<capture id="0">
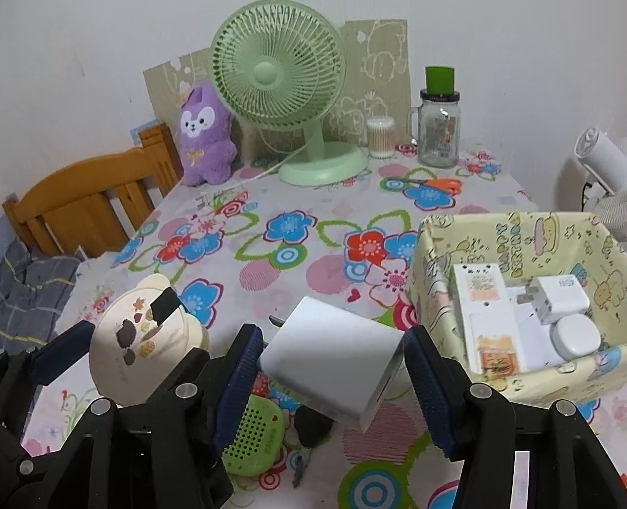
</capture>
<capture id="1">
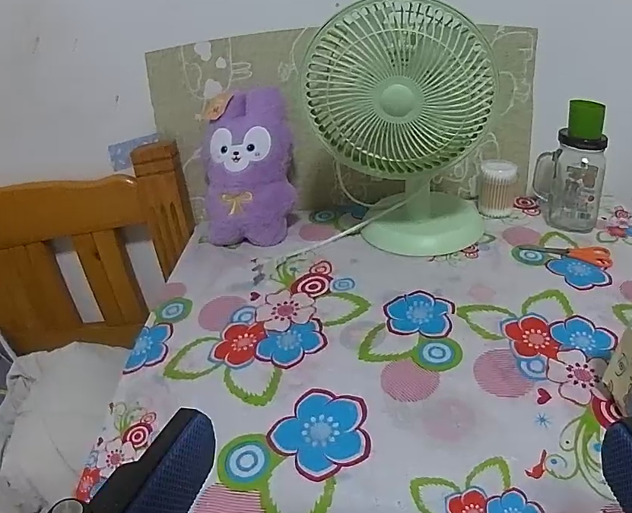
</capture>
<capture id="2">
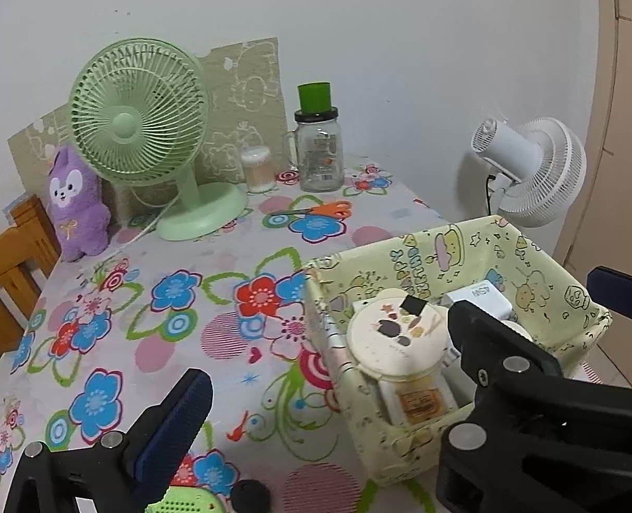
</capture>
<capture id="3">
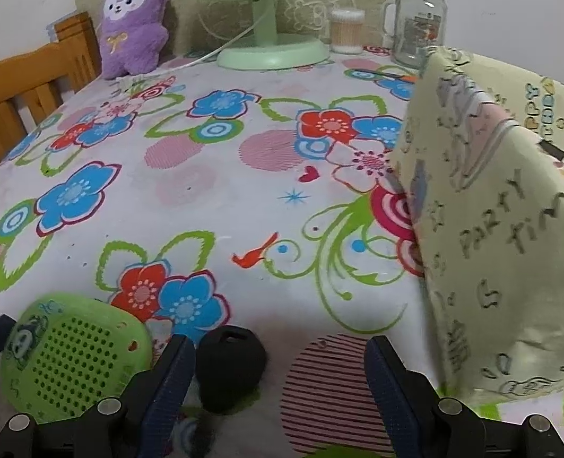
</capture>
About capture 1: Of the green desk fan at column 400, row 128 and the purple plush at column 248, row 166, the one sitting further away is the purple plush.
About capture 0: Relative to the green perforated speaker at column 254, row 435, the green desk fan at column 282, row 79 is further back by 161 mm.
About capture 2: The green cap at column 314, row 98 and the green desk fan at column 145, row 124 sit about 255 mm from each other.
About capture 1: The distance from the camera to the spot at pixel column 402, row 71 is 436 mm.
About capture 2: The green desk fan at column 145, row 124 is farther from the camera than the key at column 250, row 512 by 159 mm.
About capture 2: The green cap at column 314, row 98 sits 460 mm from the camera.
